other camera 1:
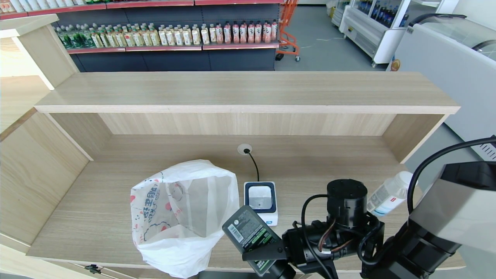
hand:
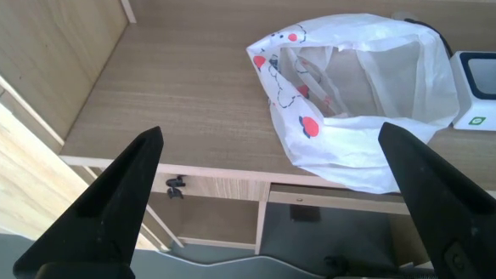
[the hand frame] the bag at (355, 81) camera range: 0.48 m
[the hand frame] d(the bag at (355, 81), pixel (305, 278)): 0.72 m
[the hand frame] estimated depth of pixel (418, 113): 0.42 m
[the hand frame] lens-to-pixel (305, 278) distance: 0.93 m
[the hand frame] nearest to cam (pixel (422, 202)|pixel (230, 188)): pixel (422, 202)
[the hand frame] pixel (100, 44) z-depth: 0.48 m
